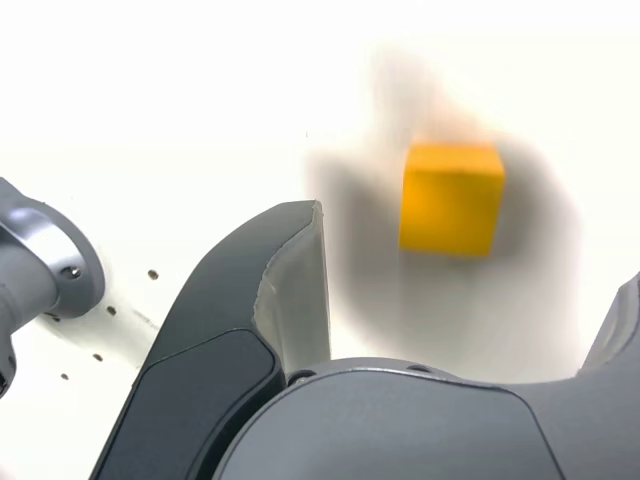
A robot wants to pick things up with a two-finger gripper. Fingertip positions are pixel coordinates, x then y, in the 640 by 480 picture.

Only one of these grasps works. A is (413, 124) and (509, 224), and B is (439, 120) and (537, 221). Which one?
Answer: A

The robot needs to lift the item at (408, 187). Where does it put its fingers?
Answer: [[385, 185], [514, 194]]

